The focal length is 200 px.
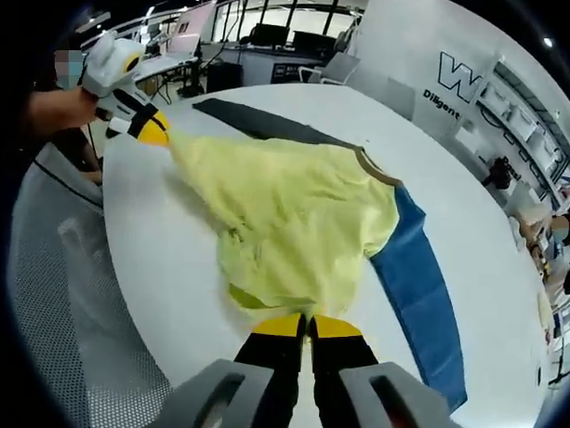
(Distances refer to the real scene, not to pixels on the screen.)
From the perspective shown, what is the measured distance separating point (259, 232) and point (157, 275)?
134 millimetres

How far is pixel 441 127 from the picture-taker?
1.67 metres

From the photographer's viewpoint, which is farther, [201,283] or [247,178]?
[247,178]

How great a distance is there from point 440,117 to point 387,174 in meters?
2.35

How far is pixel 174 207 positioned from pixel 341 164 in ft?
0.96

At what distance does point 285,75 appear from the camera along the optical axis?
186.8cm

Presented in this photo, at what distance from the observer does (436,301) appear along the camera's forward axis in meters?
0.21

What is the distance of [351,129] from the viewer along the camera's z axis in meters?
0.49

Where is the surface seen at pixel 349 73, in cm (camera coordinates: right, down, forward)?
(61.9, -146.2, 157.0)

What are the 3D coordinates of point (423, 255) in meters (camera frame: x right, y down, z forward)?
(0.224, 0.065, 0.257)

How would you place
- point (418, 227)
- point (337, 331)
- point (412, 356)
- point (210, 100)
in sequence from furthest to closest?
point (210, 100), point (418, 227), point (412, 356), point (337, 331)

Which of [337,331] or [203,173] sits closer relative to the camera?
[337,331]

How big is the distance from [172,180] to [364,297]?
322 millimetres

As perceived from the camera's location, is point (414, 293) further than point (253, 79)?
No

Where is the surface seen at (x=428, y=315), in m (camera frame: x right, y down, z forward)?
(0.198, 0.141, 0.192)

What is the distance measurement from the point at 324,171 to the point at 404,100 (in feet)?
6.29

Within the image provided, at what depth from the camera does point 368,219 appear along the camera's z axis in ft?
0.78

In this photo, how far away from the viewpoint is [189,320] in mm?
162

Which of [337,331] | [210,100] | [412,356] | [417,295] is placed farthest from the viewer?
[210,100]

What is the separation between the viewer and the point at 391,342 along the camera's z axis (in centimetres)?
17.0

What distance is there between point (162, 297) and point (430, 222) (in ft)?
1.49

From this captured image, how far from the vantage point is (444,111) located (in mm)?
1530

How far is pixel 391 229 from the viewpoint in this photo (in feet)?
0.86
